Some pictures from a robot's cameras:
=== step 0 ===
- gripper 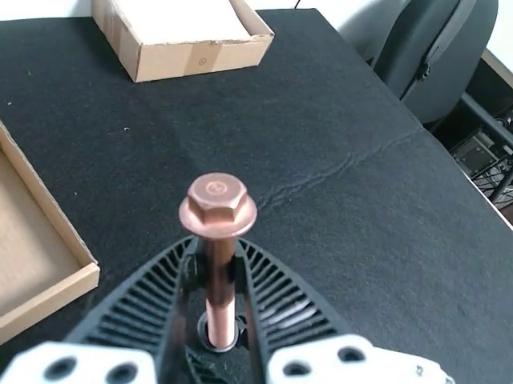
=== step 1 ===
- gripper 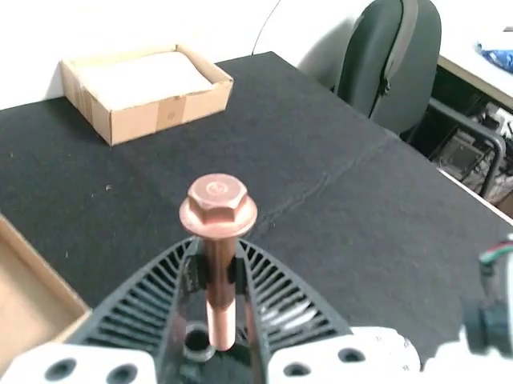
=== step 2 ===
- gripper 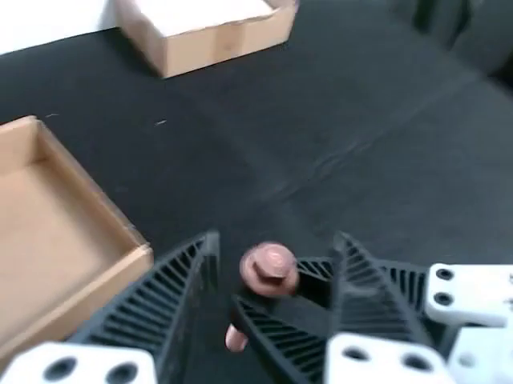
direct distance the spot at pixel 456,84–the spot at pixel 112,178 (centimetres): 42.7
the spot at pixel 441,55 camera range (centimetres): 49.9
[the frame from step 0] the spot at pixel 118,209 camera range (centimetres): 32.5
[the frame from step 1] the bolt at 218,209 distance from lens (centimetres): 10.1
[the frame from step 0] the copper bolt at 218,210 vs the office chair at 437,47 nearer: copper bolt
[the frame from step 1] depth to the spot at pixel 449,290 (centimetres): 42.0
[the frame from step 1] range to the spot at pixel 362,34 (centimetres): 77.3
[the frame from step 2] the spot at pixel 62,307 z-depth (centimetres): 20.1
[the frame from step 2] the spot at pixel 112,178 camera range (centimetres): 30.1
